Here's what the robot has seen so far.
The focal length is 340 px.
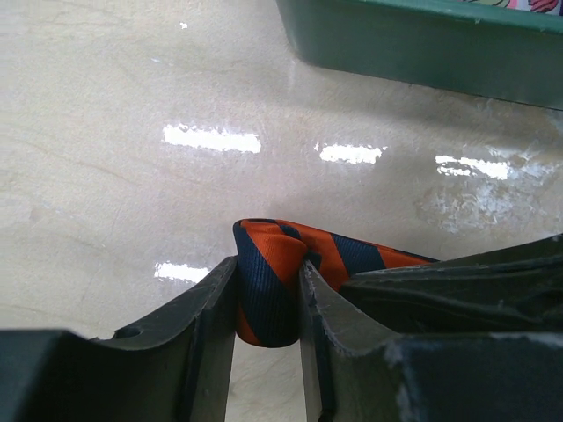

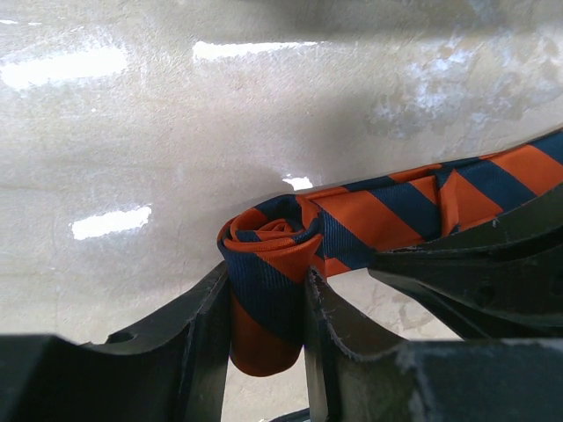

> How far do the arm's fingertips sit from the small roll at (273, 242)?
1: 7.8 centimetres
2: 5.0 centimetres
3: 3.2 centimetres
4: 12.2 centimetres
3: 3.2 centimetres
